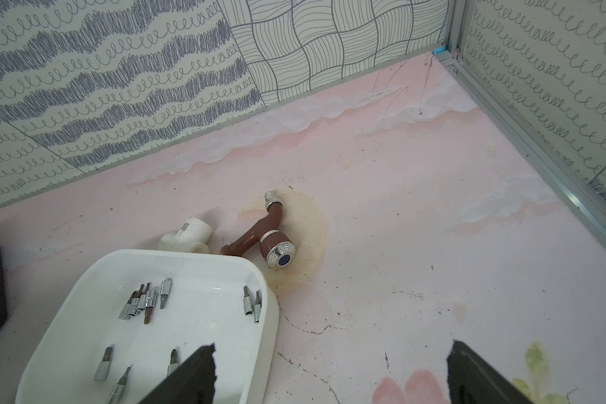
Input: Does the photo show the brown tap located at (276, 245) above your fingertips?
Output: yes
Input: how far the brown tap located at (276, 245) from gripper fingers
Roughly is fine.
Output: about 8 in
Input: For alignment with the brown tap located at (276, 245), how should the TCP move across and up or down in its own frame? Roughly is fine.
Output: left 2 in, down 3 in
